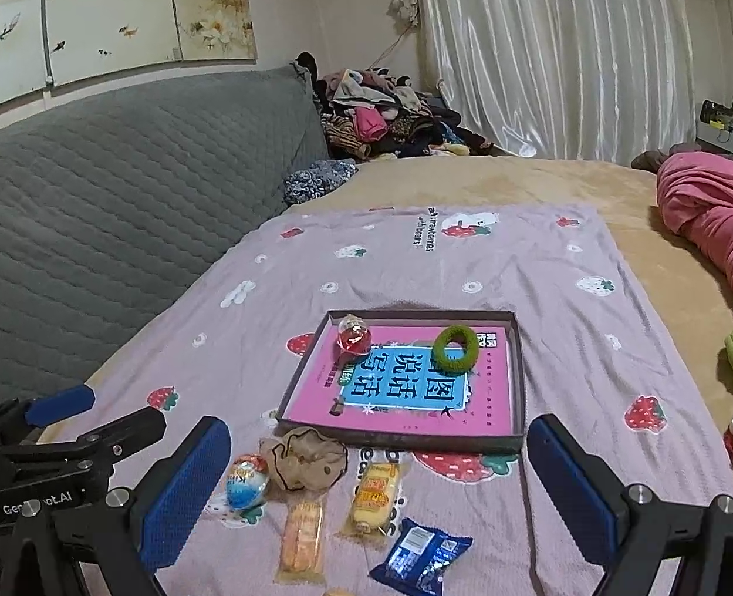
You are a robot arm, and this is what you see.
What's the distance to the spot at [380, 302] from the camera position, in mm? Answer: 632 mm.
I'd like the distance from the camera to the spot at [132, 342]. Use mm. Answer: 684 mm.
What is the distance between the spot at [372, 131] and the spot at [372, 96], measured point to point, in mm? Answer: 337 mm.
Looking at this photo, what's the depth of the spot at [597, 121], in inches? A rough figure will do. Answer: 79 in.
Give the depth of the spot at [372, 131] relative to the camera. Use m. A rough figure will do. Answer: 1.68 m.
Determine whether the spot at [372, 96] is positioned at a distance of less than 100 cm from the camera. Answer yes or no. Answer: No.
